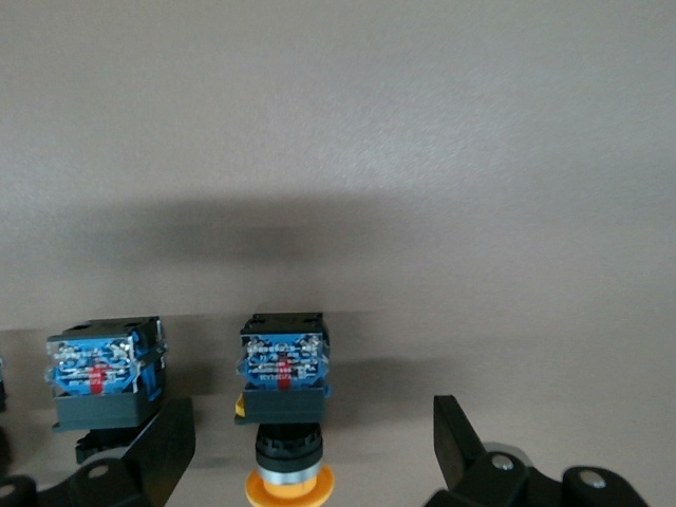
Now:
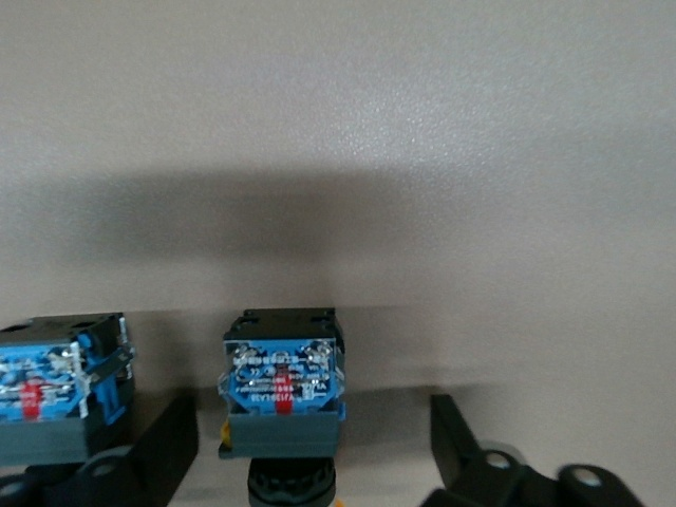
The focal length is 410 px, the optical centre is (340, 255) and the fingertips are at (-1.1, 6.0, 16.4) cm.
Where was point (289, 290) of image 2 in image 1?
[288, 298]
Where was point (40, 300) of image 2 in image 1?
[96, 306]
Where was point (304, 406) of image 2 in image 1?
[299, 383]
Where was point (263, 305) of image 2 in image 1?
[268, 309]
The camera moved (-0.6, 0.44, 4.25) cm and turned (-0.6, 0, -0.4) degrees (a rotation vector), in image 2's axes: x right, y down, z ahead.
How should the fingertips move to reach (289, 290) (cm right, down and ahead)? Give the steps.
In image 1: (288, 298)
Lens distortion: small
Without the rotation = (288, 298) rotated by (0.6, 0, 0.4) degrees = (288, 293)
Shift in y = 293 - 290 = 3 px, too small to triangulate
Estimated depth ≈ 14.4 cm
Right of the camera = (x - centre x) * depth / focal length = (289 - 340) * 14.4 / 410 = -1.8 cm
Down from the camera = (y - centre y) * depth / focal length = (290 - 255) * 14.4 / 410 = 1.2 cm
From the fingertips = (right, down, depth) - fingertips = (-1.8, 1.2, 14.4) - (-1.1, 6.0, 16.4) = (-0.7, -4.8, -2.0) cm
Between the fingers? no
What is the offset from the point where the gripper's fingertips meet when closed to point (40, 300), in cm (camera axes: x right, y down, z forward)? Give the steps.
In image 1: (96, 306)
Lens distortion: small
Without the rotation = (96, 306) rotated by (0.6, 0, 0.4) degrees = (96, 300)
Shift in x = 96 - 40 = 56 px
Pixels from centre = 96 - 340 = -244 px
Depth = (focal length * move right - pixels from centre * move ahead) / shift = (410 * (-0.6) - (-244) * 4.25) / 56 = (-246 - (-1037)) / 56 = 791 / 56 = 14.1 cm
Right of the camera = (x - centre x) * depth / focal length = (40 - 340) * 14.1 / 410 = -10.3 cm
Down from the camera = (y - centre y) * depth / focal length = (300 - 255) * 14.1 / 410 = 1.5 cm
From the fingertips = (right, down, depth) - fingertips = (-10.3, 1.5, 14.1) - (-1.1, 6.0, 16.4) = (-9.2, -4.5, -2.3) cm
Between the fingers? no
